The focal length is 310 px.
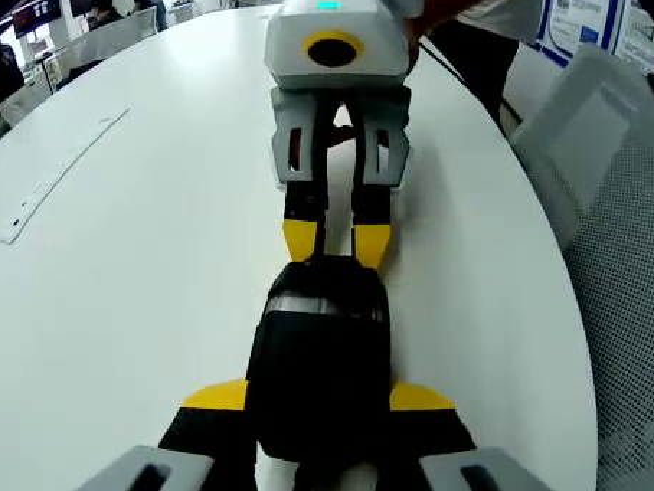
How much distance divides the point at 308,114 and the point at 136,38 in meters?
2.038

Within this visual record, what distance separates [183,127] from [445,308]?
0.355m

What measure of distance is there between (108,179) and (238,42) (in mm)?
585

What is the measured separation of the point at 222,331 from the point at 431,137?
0.967 feet

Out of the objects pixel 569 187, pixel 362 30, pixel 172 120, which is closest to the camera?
pixel 362 30

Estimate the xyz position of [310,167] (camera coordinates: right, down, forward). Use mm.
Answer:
(-10, -46, 176)

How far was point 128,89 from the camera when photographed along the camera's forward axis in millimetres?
465

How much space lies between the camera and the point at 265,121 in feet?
1.093

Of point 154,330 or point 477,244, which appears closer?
point 154,330

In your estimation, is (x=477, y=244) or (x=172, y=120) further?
(x=172, y=120)

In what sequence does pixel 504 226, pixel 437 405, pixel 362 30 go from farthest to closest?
pixel 504 226 > pixel 362 30 > pixel 437 405

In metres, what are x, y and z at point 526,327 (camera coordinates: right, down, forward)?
(0.140, 0.058, 0.175)

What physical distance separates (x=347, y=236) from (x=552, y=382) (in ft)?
0.608

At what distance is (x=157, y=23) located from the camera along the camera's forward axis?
2.433m

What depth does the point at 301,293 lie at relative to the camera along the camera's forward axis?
0.318 feet

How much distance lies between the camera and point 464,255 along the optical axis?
21.5 centimetres

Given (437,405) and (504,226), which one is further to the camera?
(504,226)

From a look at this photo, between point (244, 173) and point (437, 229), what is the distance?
178mm

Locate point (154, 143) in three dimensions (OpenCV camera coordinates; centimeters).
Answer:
(-21.0, -12.4, 31.3)

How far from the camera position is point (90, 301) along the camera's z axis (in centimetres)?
17.9

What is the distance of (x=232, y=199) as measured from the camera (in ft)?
0.813

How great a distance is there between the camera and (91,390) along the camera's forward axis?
137mm

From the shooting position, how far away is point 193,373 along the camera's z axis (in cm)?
15.6
